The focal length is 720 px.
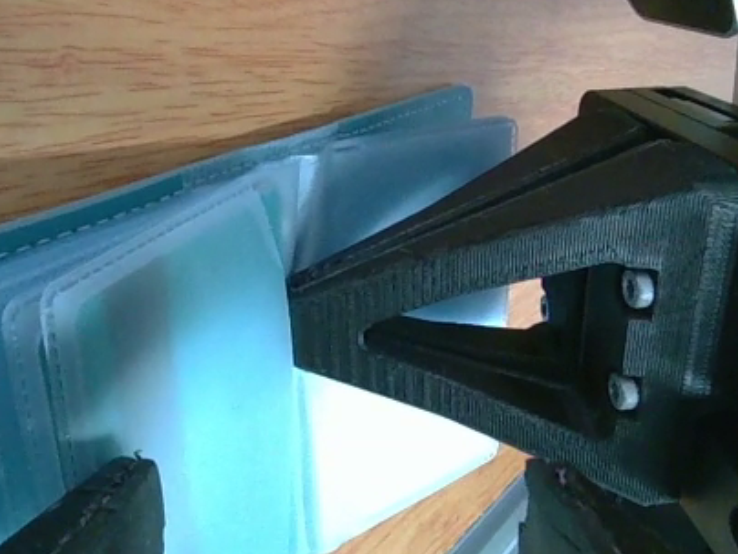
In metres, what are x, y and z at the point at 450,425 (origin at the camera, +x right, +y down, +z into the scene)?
(0.021, 0.038, 0.186)

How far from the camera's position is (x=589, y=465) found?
13.7 cm

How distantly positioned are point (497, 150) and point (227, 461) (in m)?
0.097

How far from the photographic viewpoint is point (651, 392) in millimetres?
127

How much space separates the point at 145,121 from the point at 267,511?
79 mm

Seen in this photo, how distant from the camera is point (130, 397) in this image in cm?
9.9

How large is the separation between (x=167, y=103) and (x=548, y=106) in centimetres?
16.5

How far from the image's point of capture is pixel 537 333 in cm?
15.9

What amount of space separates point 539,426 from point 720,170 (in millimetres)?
55

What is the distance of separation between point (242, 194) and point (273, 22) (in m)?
0.033

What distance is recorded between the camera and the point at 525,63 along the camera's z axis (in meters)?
0.218

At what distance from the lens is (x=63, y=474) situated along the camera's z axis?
3.56 inches

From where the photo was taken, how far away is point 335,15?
0.138 metres

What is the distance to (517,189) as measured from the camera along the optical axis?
0.135 meters

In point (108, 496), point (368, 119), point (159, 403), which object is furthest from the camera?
point (368, 119)

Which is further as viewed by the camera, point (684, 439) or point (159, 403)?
point (684, 439)

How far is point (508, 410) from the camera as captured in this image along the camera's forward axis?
13.7 centimetres

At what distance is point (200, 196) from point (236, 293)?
0.69 inches

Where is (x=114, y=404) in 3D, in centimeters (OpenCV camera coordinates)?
(-3.5, 1.7, 9.6)

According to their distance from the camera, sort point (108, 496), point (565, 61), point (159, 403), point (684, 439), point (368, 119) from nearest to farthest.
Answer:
point (108, 496) < point (159, 403) < point (684, 439) < point (368, 119) < point (565, 61)

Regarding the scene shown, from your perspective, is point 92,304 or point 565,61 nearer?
point 92,304

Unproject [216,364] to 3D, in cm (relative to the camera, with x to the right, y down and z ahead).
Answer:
(-2.5, 1.4, 11.7)
